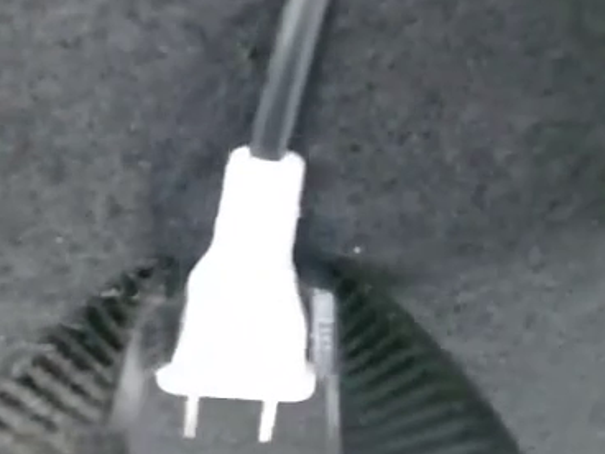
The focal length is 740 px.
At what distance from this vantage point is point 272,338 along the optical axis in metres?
0.109

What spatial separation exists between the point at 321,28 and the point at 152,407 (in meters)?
0.075

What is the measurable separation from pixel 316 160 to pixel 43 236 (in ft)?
0.138

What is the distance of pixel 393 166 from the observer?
103 mm

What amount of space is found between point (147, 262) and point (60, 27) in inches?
1.53

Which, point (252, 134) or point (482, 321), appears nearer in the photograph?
point (252, 134)

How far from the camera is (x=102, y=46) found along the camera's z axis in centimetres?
9.0

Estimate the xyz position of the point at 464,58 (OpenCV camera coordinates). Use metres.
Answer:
(0.020, -0.021, 0.093)

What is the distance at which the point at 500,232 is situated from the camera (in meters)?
0.111

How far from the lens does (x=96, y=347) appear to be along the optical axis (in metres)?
0.102

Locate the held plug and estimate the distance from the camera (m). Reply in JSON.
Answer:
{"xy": [240, 333], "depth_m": 0.109}

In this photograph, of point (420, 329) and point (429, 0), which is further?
point (420, 329)

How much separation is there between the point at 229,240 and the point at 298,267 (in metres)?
0.015

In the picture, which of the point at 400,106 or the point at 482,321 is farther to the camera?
the point at 482,321

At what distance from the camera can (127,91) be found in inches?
3.69

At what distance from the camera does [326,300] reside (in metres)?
0.114

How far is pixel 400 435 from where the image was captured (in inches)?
3.67

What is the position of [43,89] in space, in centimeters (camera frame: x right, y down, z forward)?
(-3.3, -1.8, 9.3)
